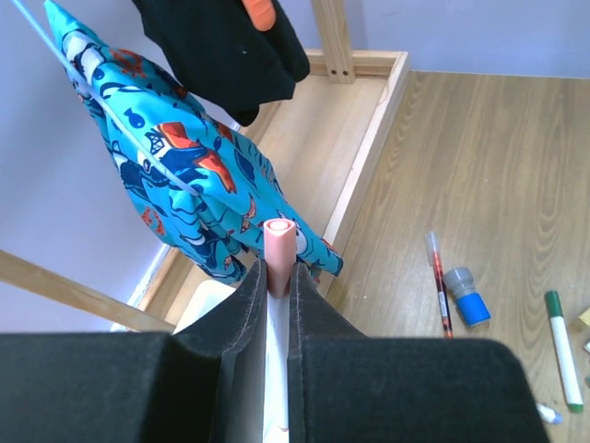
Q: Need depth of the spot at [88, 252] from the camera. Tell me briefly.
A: About 0.514 m from the camera.
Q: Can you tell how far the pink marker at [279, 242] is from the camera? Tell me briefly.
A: 0.133 m from the camera.
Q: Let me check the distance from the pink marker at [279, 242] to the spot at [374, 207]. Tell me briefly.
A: approx 0.422 m
